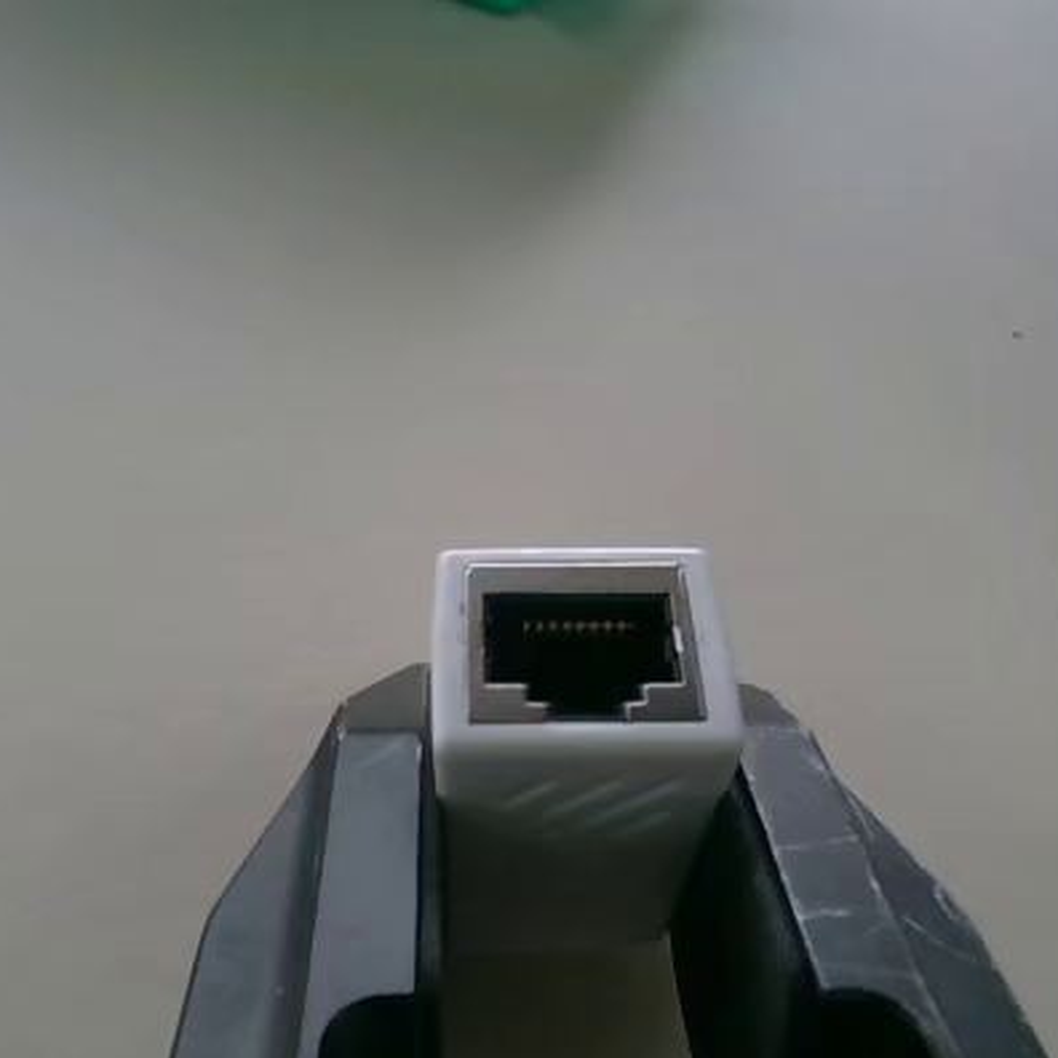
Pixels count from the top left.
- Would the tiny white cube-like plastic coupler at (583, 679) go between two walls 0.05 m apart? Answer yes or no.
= yes
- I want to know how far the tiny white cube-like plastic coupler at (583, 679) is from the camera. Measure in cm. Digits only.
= 8.1
